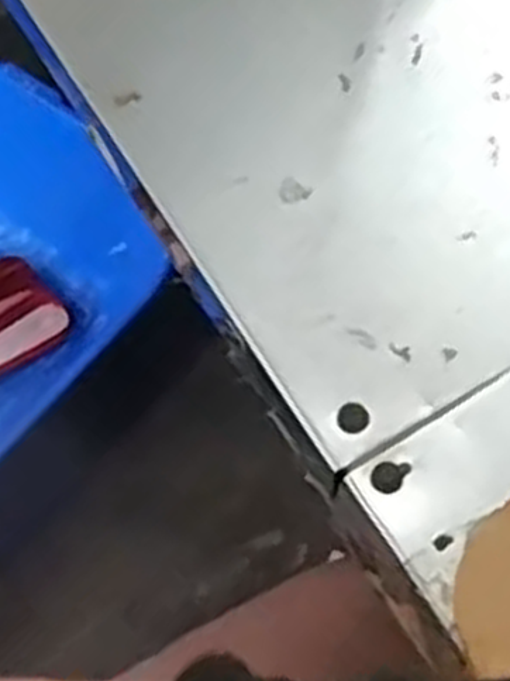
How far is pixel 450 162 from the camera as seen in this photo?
0.40 metres

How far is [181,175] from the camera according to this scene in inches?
16.08

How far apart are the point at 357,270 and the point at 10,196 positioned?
91.8 cm

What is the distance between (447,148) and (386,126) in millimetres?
25

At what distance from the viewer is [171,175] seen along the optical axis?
16.11 inches

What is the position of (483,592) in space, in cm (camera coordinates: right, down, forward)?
(6.9, 7.5, 33.5)

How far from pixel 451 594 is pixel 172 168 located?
182 millimetres

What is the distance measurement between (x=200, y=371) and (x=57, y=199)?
264 mm

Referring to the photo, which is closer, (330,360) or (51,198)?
(330,360)

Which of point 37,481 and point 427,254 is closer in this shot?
point 427,254

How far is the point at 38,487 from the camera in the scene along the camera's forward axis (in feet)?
3.61

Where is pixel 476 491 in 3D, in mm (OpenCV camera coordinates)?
(70, 47, 351)

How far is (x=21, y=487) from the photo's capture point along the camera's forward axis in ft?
3.58

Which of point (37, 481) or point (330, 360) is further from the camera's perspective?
point (37, 481)

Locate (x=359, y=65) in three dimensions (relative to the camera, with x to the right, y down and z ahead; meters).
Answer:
(0.041, -0.108, 0.421)

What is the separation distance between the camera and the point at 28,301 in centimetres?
115.7

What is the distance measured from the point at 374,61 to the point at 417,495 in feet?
0.57

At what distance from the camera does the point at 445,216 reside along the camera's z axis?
0.39 m

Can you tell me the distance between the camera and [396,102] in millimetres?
413

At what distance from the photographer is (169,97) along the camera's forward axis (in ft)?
1.39

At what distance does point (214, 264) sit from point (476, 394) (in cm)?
10.2
